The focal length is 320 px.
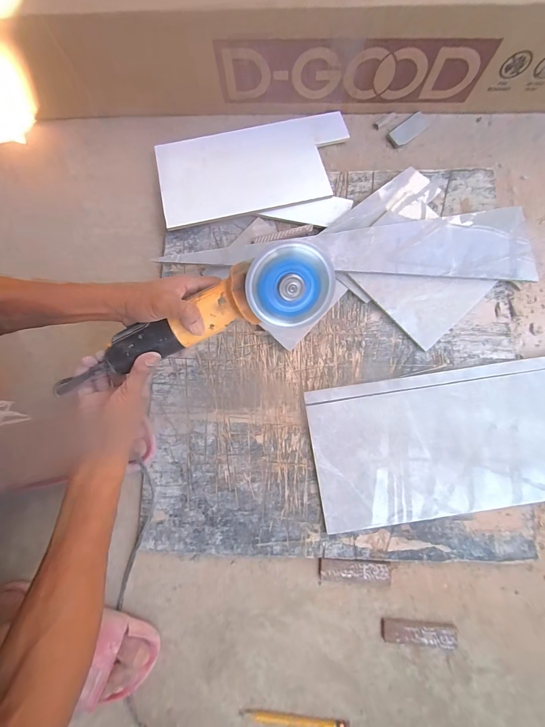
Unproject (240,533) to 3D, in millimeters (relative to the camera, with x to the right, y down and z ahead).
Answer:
(-46, 244, 479)

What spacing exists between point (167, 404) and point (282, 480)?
0.705 ft

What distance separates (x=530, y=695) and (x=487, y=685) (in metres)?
0.055

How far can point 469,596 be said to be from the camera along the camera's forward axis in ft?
1.541

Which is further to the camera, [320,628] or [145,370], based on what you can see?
[320,628]

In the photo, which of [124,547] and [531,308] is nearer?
[124,547]

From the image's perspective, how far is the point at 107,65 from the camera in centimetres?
52.0

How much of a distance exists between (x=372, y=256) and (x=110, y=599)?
2.014 feet

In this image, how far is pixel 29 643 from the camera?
0.266 metres

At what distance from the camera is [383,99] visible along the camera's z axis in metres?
0.547

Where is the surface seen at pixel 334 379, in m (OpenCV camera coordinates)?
(0.098, 0.022, 0.503)

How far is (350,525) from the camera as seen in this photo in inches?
18.32

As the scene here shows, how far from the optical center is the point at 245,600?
18.74 inches

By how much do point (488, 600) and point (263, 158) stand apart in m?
0.784

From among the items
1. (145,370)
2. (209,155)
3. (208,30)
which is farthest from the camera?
(209,155)

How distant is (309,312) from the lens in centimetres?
35.8

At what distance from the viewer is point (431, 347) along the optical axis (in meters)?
0.499

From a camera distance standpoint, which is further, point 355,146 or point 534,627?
point 355,146

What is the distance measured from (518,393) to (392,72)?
1.827ft

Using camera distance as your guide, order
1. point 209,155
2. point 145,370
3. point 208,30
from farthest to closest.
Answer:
point 209,155 → point 208,30 → point 145,370

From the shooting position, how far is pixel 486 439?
468mm

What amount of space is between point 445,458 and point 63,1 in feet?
3.158

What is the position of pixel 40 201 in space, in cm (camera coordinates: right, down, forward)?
(-45.3, -32.0, 60.1)
